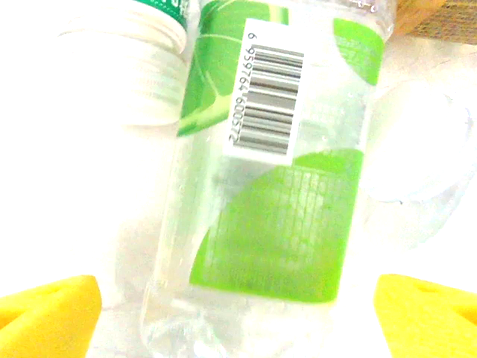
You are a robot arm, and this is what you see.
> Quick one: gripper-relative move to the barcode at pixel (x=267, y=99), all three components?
0.7cm to the right, 5.9cm up and 0.4cm forward from the fingertips.
